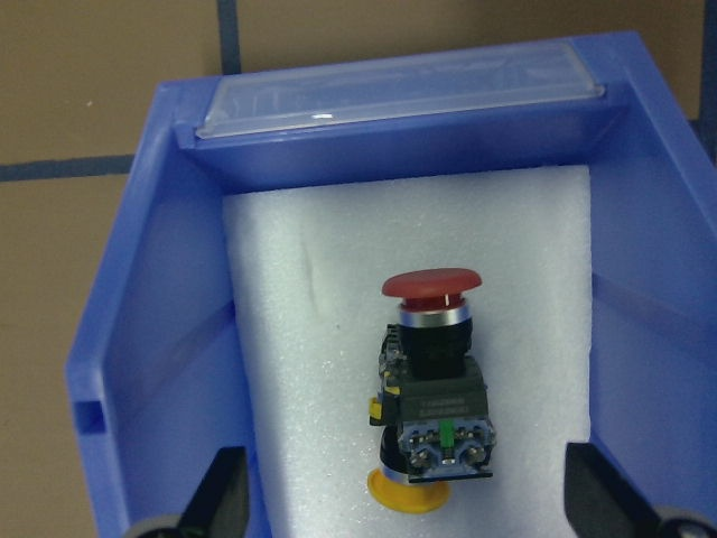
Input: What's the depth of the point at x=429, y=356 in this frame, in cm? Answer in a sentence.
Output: The point at x=429, y=356 sits about 19.7 centimetres away.
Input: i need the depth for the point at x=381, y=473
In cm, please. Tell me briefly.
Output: Roughly 24.0 centimetres.
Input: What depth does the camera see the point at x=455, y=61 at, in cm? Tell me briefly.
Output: Depth: 21.1 centimetres.
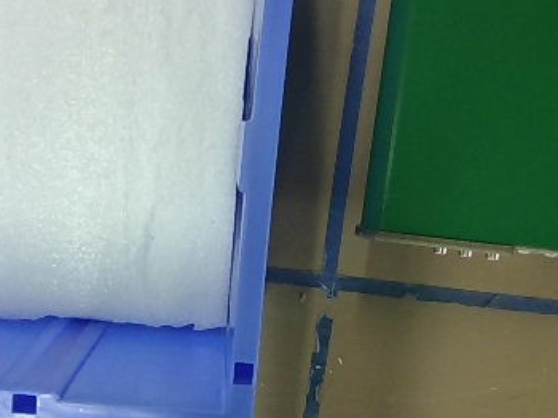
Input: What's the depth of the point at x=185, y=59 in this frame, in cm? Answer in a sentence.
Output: The point at x=185, y=59 sits about 40.9 centimetres away.
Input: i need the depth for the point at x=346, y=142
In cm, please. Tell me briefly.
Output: Roughly 45.2 centimetres.
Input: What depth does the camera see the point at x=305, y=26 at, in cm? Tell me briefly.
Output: Depth: 44.3 centimetres.
